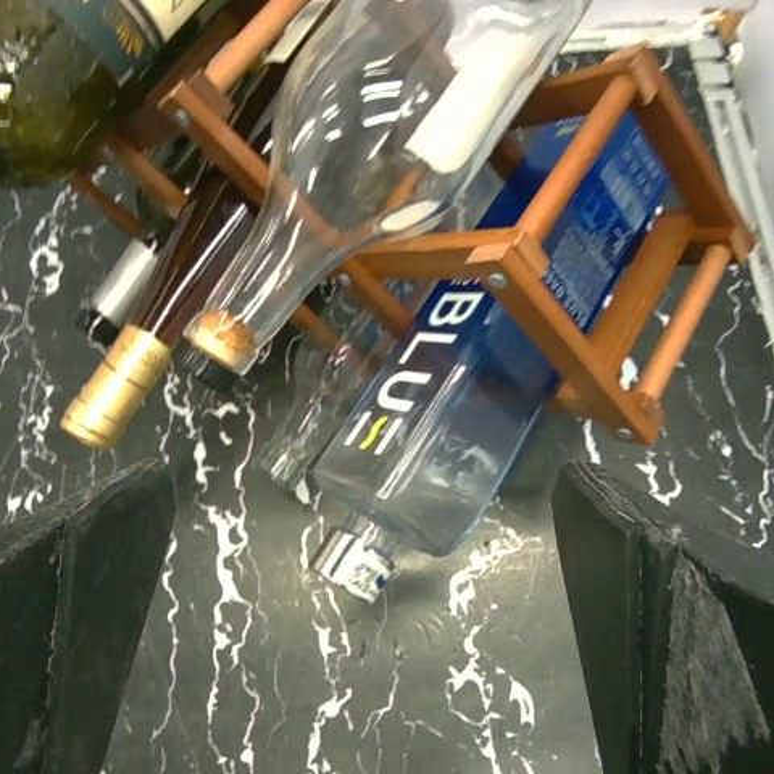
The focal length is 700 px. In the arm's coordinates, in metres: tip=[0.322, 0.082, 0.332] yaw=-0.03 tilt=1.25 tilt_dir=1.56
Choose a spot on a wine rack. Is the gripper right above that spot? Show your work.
Wine rack: at (516, 260)
Where the gripper would land: (392, 575)
Offset right in the image ≈ 0.050 m
Offset up in the image ≈ 0.104 m
Image right, in the arm's axes = (cos(yaw), sin(yaw)) = (cos(-0.03), sin(-0.03)) = (1.000, -0.030)
Image up, in the arm's axes = (-sin(yaw), cos(yaw)) = (0.030, 1.000)
Move = offset right · image right + offset up · image up = 0.050 · (1.000, -0.030) + 0.104 · (0.030, 1.000) = (0.053, 0.102) m
New position = tip + move = (0.322, 0.082) + (0.053, 0.102) = (0.375, 0.184) m
Length of the move = √(0.053² + 0.102²) = 0.115 m
Lined up (within 0.02 m)? 0.115 ≥ 0.02, so no
